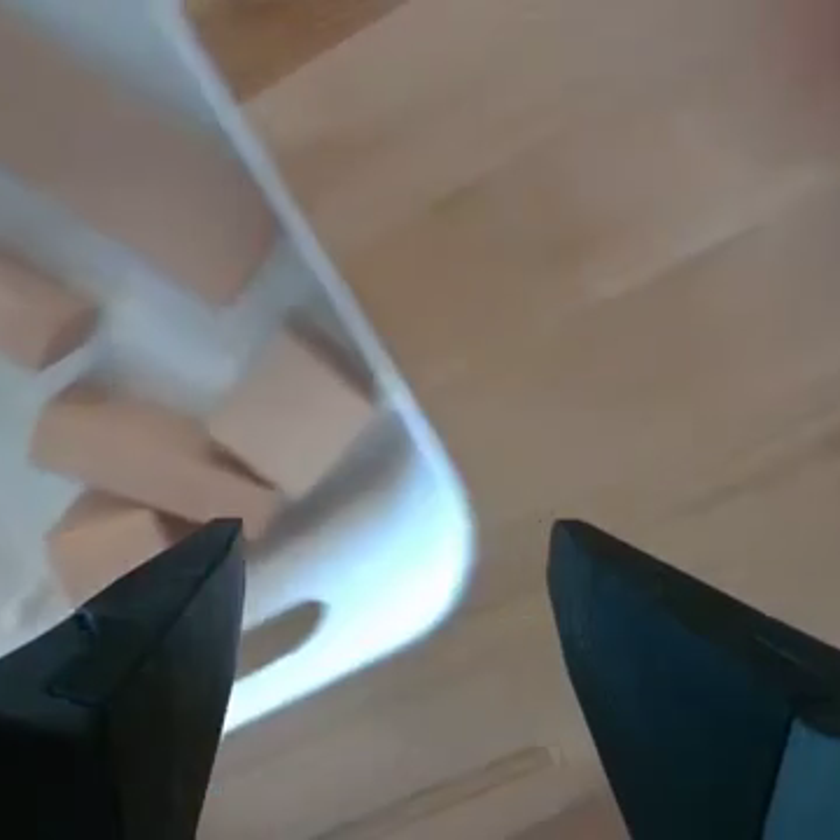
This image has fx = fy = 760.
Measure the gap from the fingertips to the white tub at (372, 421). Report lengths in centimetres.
10 cm.
